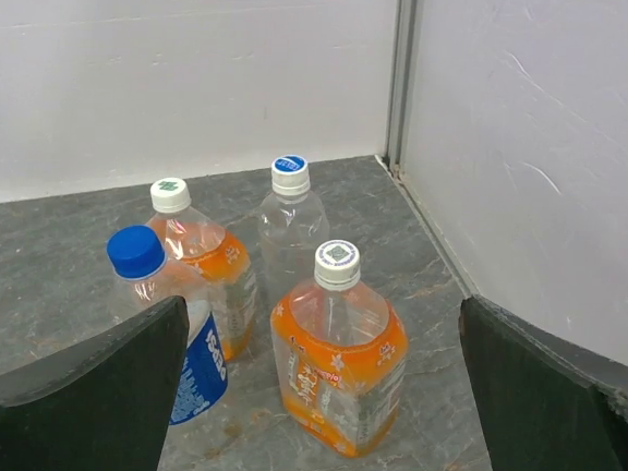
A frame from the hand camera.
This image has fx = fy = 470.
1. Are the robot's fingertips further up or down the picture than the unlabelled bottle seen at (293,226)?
down
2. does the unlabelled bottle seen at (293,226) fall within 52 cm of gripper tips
yep
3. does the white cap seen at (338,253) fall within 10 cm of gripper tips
nope
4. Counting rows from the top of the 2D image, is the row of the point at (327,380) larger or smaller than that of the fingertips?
larger
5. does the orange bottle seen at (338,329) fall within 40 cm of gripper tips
yep
